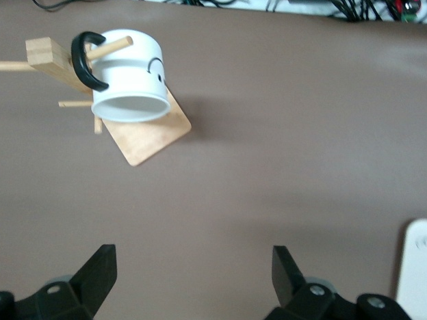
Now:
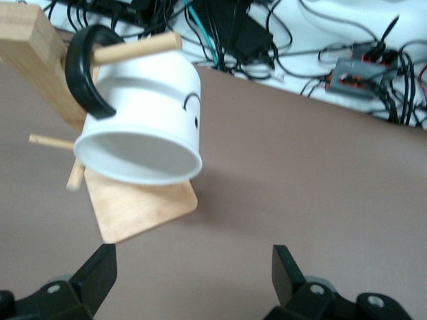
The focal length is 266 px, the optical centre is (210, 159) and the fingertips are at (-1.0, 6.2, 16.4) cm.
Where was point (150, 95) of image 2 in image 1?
[126, 69]
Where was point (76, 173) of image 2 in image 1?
[98, 123]
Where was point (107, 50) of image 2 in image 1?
[93, 52]
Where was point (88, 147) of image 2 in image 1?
[100, 107]
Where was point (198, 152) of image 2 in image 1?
[165, 99]
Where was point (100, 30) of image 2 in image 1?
[87, 35]
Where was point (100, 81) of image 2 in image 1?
[94, 65]
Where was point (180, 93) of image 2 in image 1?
[144, 62]
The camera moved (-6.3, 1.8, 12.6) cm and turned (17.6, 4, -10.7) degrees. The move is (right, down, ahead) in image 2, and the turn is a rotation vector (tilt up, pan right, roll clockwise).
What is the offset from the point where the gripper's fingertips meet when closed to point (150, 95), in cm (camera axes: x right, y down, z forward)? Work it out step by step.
Same point in image 1: (126, 69)
Lens distortion: small
Without the rotation = (126, 69) rotated by (-17.6, -4, 10.7) degrees = (121, 138)
Parallax in y = 138 - 95 = 43 px
Pixels from centre = 138 - 159 = -21 px
Depth = (focal length · move down - pixels from centre · move ahead) / parallax = (266 · 1.8 - (-21) · 12.6) / 43 = (478.8 - (-264.6)) / 43 = 743.4 / 43 = 17.3 cm
Right of the camera = (x - centre x) · depth / focal length = (150 - 210) · 17.3 / 266 = -3.9 cm
Down from the camera = (y - centre y) · depth / focal length = (95 - 159) · 17.3 / 266 = -4.2 cm
From the fingertips = (right, down, depth) - fingertips = (-3.9, -4.2, 17.3) - (-1.0, 6.2, 16.4) = (-2.9, -10.4, 0.9) cm
If I closed now, would that point be between the fingertips? no
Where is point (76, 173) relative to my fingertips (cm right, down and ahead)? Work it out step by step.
Same point in image 1: (98, 123)
Lens distortion: small
Without the rotation = (98, 123) rotated by (-17.6, -4, 10.7) degrees = (77, 182)
Parallax in y = 182 - 173 = 9 px, too small to triangulate
Estimated depth ≈ 22.3 cm
Right of the camera = (x - centre x) · depth / focal length = (76 - 210) · 22.3 / 266 = -11.2 cm
Down from the camera = (y - centre y) · depth / focal length = (173 - 159) · 22.3 / 266 = 1.2 cm
From the fingertips = (right, down, depth) - fingertips = (-11.2, 1.2, 22.3) - (-1.0, 6.2, 16.4) = (-10.2, -5.0, 5.9) cm
If I closed now, would that point be between the fingertips? no
